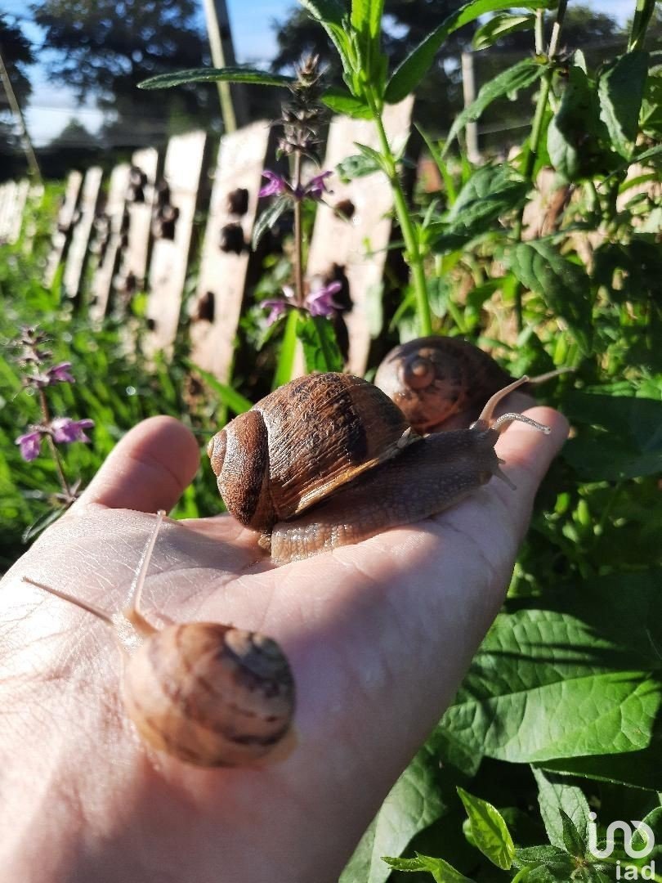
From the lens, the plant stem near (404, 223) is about 0.38 meters away.
